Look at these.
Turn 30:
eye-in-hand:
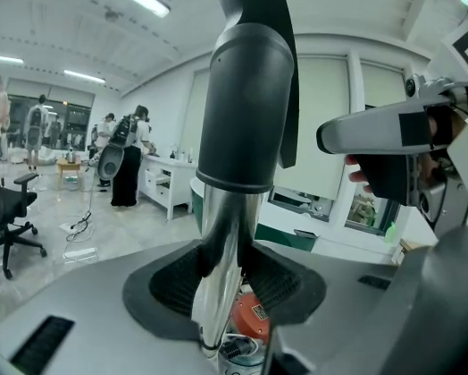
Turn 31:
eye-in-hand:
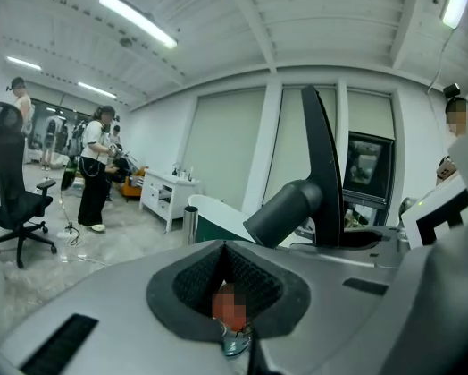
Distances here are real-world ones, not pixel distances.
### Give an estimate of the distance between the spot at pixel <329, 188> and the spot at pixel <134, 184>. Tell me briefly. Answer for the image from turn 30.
Around 8.4 feet, point to point.

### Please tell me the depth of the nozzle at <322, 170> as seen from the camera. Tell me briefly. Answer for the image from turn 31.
Depth: 0.4 feet.

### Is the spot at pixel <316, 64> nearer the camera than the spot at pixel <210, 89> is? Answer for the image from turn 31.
yes

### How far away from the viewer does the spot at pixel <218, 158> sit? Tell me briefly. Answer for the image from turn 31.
The camera is 7.4 feet from the spot at pixel <218, 158>.

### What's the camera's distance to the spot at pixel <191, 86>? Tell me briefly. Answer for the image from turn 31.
Looks like 8.2 feet.

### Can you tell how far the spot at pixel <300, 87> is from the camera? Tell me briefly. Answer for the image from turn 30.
Roughly 4.5 feet.

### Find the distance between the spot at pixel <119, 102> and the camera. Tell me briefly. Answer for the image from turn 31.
11.3 feet.

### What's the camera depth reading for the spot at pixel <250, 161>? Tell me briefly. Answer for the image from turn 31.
I'd say 6.6 feet.

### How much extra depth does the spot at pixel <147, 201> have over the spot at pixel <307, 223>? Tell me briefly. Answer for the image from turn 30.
The spot at pixel <147, 201> is 2.9 feet farther back.

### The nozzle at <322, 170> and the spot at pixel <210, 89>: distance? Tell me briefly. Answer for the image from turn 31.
About 9.5 feet, straight-line.

